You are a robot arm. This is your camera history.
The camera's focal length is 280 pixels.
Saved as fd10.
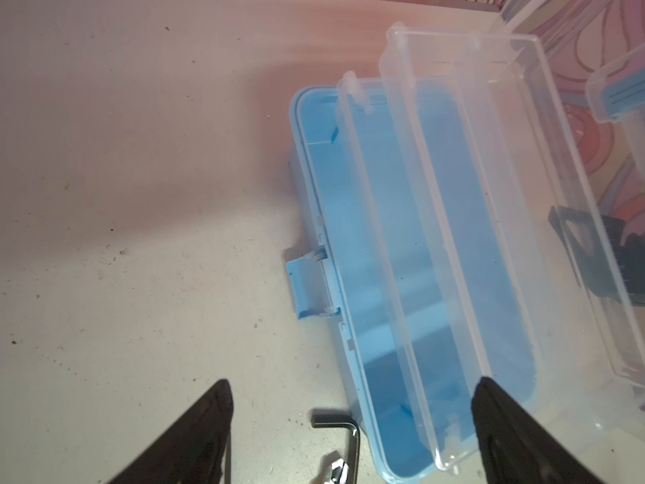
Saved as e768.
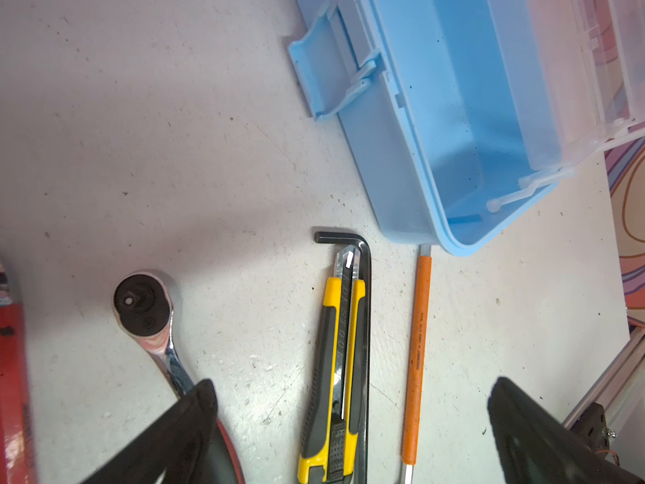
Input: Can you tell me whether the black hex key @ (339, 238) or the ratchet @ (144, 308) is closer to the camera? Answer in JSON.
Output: {"estimate": "ratchet"}
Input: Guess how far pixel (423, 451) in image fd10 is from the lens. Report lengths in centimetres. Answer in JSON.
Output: {"estimate_cm": 20.0}
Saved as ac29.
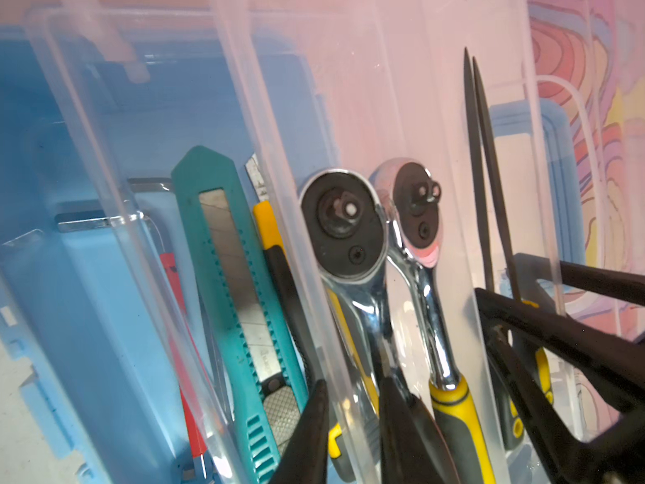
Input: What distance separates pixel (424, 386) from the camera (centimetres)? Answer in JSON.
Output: {"estimate_cm": 10.6}
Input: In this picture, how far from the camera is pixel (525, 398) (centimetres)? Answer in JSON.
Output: {"estimate_cm": 10.4}
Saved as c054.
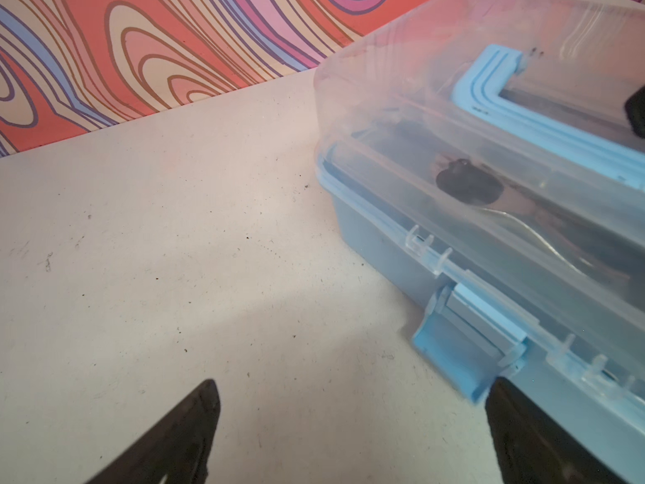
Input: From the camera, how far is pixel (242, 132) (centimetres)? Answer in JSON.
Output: {"estimate_cm": 34.8}
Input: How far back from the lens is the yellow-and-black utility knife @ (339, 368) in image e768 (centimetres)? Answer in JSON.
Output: {"estimate_cm": 19.0}
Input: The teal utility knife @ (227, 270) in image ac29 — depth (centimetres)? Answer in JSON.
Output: {"estimate_cm": 11.6}
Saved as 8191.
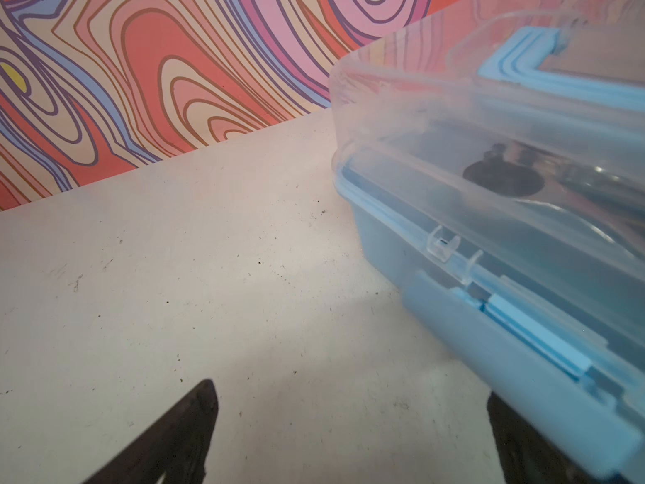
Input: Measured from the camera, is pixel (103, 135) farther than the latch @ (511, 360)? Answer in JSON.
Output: {"estimate": true}
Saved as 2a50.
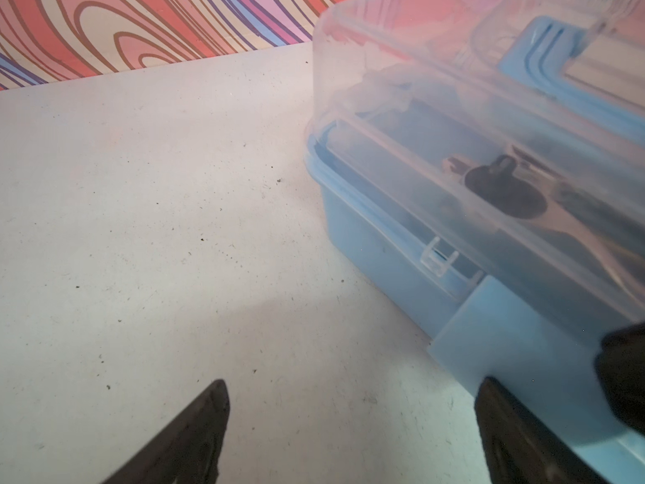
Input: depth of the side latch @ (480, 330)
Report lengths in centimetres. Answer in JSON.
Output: {"estimate_cm": 8.6}
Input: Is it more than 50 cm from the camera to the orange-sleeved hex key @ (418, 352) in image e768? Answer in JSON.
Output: {"estimate": false}
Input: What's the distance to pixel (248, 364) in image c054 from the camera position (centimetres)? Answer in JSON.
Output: {"estimate_cm": 19.5}
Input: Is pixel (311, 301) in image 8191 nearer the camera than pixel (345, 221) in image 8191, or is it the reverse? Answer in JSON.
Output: {"estimate": "pixel (311, 301) in image 8191"}
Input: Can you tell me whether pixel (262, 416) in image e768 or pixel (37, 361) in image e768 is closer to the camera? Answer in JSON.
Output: {"estimate": "pixel (37, 361) in image e768"}
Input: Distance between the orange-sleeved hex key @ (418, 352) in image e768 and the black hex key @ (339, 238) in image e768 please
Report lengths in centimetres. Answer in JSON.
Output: {"estimate_cm": 11.4}
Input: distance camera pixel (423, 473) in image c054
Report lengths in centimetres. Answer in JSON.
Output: {"estimate_cm": 14.4}
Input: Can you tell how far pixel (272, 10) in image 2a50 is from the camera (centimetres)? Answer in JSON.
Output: {"estimate_cm": 36.6}
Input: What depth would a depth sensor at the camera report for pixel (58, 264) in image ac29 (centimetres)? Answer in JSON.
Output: {"estimate_cm": 16.5}
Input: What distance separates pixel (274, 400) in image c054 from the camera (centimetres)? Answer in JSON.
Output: {"estimate_cm": 17.9}
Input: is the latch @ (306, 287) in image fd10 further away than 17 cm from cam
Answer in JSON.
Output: {"estimate": true}
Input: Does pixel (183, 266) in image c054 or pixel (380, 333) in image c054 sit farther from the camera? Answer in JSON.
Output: {"estimate": "pixel (183, 266) in image c054"}
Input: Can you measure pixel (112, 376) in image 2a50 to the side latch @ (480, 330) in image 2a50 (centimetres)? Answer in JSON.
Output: {"estimate_cm": 19.0}
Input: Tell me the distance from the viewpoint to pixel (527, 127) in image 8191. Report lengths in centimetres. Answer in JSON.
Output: {"estimate_cm": 7.6}
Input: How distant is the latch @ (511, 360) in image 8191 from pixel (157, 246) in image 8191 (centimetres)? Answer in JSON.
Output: {"estimate_cm": 31.4}
